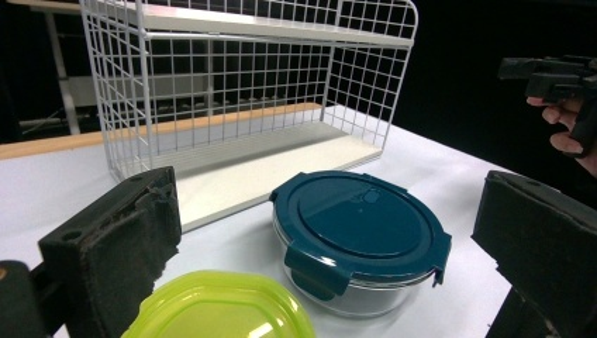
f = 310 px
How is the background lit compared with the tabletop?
Much darker than the tabletop
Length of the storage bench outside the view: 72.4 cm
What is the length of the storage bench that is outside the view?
72.4 cm
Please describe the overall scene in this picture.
A round clear container with a dark teal clip-on lid sits on a white table, with a bright green lid in front of it. A white wire rack with shelves stands behind them. Dark gripper fingers frame both sides, and a hand holding a black device is visible at the right.
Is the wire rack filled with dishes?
No, the rack's shelves look empty.
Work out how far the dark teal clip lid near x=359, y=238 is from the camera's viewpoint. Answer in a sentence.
That's 0.233 meters.
